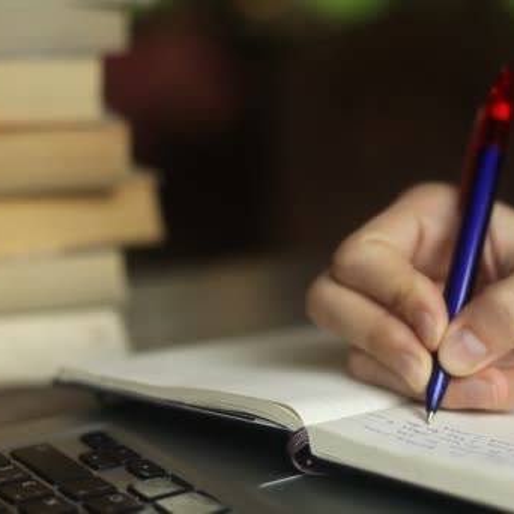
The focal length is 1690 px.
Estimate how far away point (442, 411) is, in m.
0.61
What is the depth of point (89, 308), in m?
0.78
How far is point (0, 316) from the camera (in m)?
0.76
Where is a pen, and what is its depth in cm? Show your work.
Pixel: (474, 211)
Edges: (429, 421), (507, 66)
Size in the image = √((507 − 429)² + (421 − 66)²) = 363 px
Actual size ≈ 14.0 cm
Depth = focal length × actual size ÷ size in the image = 1690 × 14.0 ÷ 363 = 65.2 cm
